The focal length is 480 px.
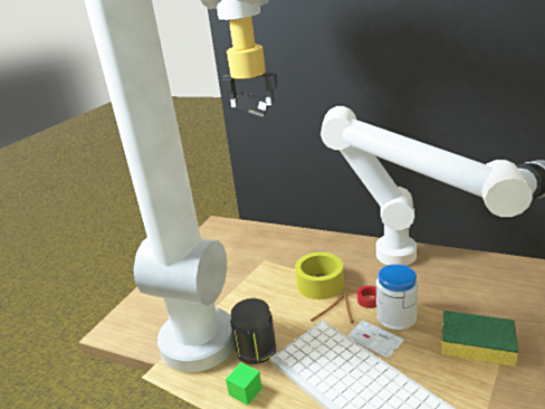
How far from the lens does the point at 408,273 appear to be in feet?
2.781

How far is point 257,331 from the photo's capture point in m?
0.794

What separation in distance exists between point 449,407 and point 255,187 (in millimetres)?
869

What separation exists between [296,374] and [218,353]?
0.141m

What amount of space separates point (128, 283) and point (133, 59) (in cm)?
219.2

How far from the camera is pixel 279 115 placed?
128.7 centimetres

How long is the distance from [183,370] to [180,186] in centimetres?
33.4

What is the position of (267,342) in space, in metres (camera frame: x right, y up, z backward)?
(-0.009, -0.235, -0.814)

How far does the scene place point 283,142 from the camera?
4.335 ft

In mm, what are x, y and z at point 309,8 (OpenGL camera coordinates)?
(88, 464, -1121)

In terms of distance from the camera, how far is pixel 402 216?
980 millimetres

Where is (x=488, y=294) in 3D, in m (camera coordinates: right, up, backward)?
(0.420, -0.175, -0.928)

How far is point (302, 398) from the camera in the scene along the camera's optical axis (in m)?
0.758

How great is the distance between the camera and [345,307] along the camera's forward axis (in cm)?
93.6

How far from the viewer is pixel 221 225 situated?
4.197 feet

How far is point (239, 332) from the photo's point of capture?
79.7cm
